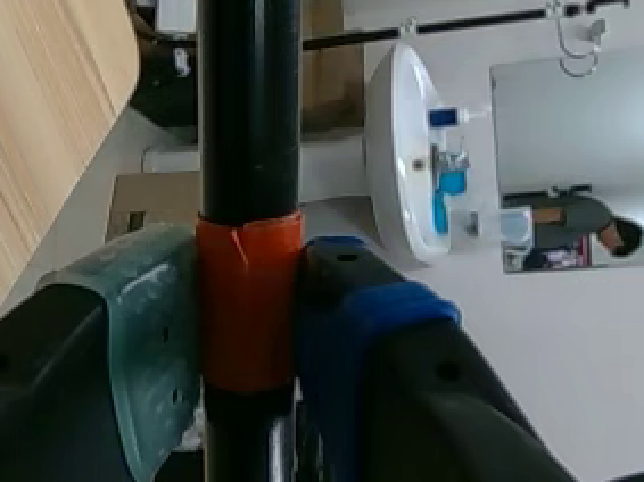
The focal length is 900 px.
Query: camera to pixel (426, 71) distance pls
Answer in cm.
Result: About 251.0 cm
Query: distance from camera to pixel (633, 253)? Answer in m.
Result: About 2.413 m
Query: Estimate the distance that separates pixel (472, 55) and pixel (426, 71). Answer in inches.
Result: About 6.9 in
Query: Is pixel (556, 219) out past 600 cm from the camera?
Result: No
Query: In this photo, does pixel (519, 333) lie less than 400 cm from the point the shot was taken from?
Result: Yes
